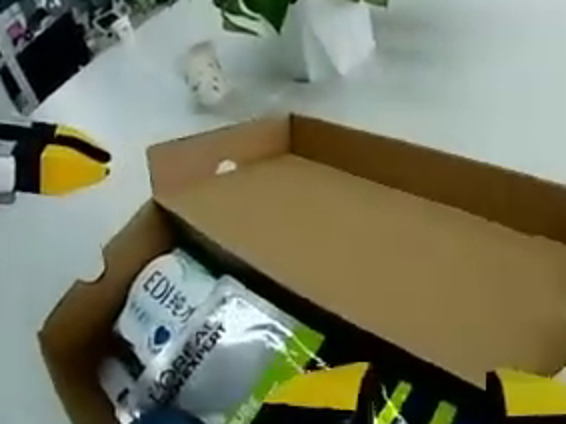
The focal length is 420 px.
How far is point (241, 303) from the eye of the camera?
248mm

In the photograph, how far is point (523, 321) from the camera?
0.171m

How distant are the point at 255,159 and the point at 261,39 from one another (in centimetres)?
45.8

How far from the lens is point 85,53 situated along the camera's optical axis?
2282mm

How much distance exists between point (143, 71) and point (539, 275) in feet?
3.125

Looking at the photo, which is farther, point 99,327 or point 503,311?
point 99,327

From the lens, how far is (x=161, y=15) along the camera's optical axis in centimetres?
140.9

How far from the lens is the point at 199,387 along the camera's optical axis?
0.220 meters

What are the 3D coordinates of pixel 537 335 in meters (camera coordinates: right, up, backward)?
(0.110, -0.060, -0.161)

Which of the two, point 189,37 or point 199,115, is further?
point 189,37

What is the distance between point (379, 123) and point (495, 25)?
260 mm

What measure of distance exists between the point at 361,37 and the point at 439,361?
471 mm

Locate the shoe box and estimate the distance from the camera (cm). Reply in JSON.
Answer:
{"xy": [427, 259], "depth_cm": 23.3}

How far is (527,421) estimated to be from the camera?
0.072m

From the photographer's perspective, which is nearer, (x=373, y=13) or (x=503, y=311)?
(x=503, y=311)

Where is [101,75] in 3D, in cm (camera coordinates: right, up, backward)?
(-56.1, 36.8, -112.0)

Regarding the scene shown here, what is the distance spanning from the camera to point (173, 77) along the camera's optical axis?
80.3 cm

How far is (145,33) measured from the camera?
128.6 centimetres
